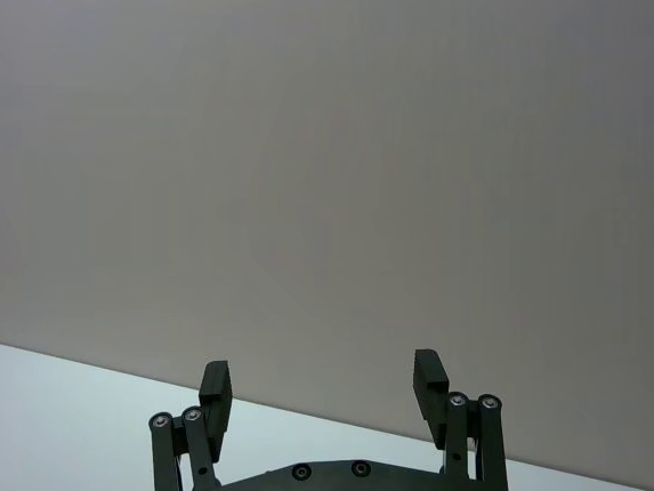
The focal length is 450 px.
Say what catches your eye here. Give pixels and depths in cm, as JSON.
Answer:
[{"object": "bare grey wall", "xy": [314, 134], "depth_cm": 34.9}]

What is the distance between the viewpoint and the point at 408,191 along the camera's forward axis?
335 mm

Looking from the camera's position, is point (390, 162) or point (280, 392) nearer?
point (390, 162)

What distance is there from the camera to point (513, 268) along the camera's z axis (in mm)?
323

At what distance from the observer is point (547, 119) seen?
0.939 feet

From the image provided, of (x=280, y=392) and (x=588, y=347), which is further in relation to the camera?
(x=280, y=392)

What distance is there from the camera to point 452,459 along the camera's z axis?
12.8 centimetres

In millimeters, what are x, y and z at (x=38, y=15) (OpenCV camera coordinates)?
(-278, -222, 416)

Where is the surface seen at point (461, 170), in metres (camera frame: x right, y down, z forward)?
(0.094, -0.052, 0.316)

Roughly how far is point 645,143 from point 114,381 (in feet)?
1.840

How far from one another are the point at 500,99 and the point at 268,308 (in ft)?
0.854

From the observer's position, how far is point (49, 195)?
49.6 cm

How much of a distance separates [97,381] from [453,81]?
511 millimetres

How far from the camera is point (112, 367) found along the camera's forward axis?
0.545 meters

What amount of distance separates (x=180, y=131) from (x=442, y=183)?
0.234 m

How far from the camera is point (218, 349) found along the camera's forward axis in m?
0.463

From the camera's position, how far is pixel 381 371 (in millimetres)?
393
